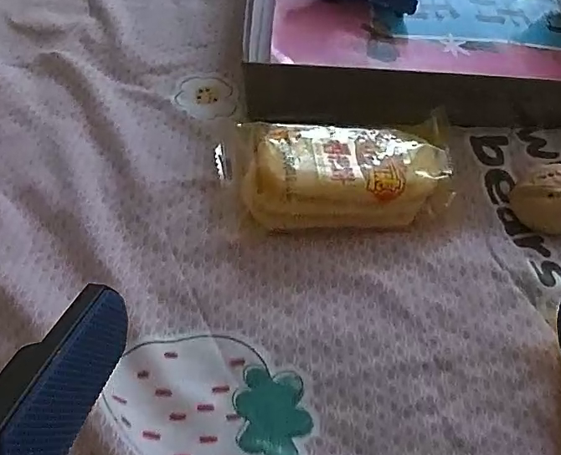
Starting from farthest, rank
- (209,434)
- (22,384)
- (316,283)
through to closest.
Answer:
(316,283) → (209,434) → (22,384)

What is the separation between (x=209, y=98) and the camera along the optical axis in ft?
0.825

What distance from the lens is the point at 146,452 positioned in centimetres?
16.3

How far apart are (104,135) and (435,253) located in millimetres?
159

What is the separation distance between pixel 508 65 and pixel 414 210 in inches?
4.74

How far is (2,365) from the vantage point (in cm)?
17.4

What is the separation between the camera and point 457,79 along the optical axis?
0.220m

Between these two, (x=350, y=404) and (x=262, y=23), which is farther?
(x=262, y=23)

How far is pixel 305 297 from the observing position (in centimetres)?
19.7

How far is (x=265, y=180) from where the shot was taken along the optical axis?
202mm

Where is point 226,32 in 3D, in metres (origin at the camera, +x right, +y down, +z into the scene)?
(-0.032, -0.108, 0.276)

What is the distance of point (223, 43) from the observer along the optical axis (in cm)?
27.1

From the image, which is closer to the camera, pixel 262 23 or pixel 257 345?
pixel 257 345

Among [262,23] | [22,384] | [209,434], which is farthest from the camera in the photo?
[262,23]

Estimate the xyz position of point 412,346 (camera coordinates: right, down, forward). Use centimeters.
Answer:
(4.8, 4.6, 18.6)

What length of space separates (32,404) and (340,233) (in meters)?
0.154

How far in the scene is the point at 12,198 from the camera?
0.696 feet

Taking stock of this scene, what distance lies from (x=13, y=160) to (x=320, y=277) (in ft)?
0.500

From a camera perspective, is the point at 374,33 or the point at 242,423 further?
the point at 374,33

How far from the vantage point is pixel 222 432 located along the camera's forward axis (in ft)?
0.559

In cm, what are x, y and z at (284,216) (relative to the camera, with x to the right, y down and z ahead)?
(0.1, -0.4, 20.7)

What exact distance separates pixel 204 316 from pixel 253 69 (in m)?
0.110

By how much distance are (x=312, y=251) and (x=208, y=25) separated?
15.1 centimetres
